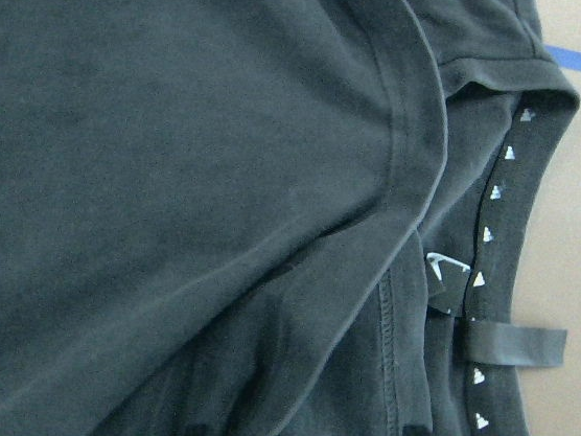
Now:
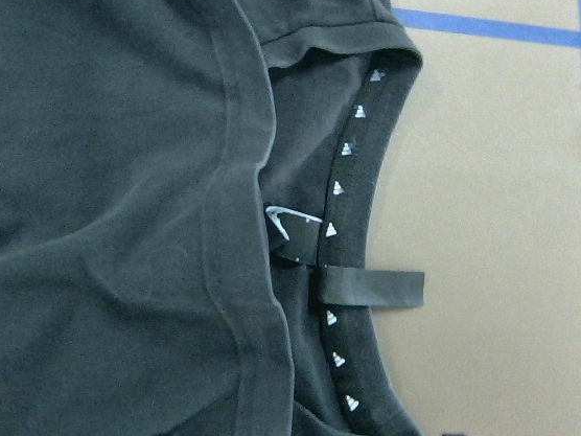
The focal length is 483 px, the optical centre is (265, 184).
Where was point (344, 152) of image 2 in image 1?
[493, 195]
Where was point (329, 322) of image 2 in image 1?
[475, 381]
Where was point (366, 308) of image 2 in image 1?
[513, 368]
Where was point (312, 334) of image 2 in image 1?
[456, 392]
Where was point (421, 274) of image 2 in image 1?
[564, 332]
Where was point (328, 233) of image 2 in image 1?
[476, 283]
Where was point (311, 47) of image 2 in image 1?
[471, 81]
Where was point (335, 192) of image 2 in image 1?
[485, 239]
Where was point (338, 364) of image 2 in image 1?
[480, 426]
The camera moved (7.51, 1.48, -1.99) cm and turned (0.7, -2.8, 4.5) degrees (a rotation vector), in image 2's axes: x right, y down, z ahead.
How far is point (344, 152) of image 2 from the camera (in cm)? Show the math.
Match in image 1: (493, 195)
Lens distortion: small
Without the rotation = (493, 195) rotated by (-0.7, 2.8, -4.5) degrees = (523, 182)
Shift in x = 523 − 344 = 179 px
Pixels from centre = 523 − 265 = 258 px
Depth = (focal length × move right − pixels from centre × move ahead) / shift = (483 × 7.51 − 258 × (-1.99)) / 179 = (3627.33 − (-513.42)) / 179 = 4140.75 / 179 = 23.1 cm
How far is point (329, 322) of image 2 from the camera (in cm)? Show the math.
Match in image 1: (475, 381)
Lens distortion: small
Without the rotation = (475, 381) rotated by (-0.7, 2.8, -4.5) degrees = (520, 374)
Shift in x = 520 − 329 = 191 px
Pixels from centre = 520 − 265 = 255 px
Depth = (focal length × move right − pixels from centre × move ahead) / shift = (483 × 7.51 − 255 × (-1.99)) / 191 = (3627.33 − (-507.45)) / 191 = 4134.78 / 191 = 21.6 cm
